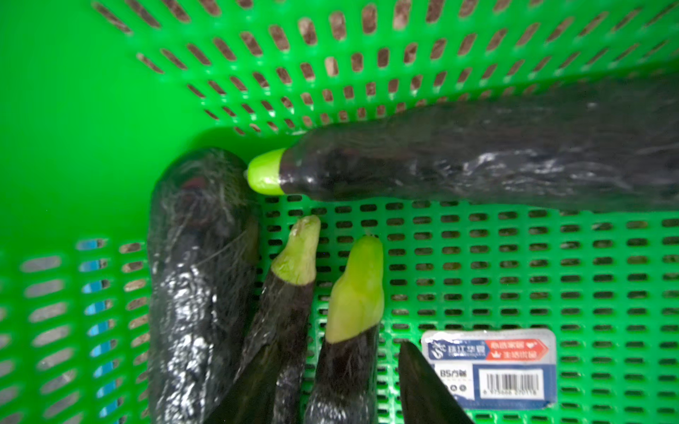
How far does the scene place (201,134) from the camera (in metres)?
0.108

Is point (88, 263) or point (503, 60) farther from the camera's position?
point (88, 263)

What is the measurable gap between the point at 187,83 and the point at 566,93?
0.428 feet

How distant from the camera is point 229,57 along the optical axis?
8.0 centimetres

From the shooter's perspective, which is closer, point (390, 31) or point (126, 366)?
point (390, 31)

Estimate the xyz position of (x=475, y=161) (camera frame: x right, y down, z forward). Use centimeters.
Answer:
(4.7, -1.8, 8.1)

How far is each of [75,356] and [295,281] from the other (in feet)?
0.320

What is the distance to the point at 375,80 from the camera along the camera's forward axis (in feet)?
0.287

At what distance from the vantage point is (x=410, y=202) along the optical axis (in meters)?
0.124

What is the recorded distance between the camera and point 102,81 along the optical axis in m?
0.072

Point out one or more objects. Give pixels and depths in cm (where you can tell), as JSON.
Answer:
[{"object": "eggplant", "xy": [356, 286]}, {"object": "green basket", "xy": [73, 111], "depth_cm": 7.2}]

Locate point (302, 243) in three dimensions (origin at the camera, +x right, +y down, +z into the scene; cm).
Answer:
(-1.8, 1.2, 12.3)

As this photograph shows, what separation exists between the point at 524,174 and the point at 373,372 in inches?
3.46

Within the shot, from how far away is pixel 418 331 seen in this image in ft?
0.415

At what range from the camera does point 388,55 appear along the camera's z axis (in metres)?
0.078

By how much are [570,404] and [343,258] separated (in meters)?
0.131

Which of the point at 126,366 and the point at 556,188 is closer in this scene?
the point at 556,188

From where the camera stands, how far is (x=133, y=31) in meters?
0.067
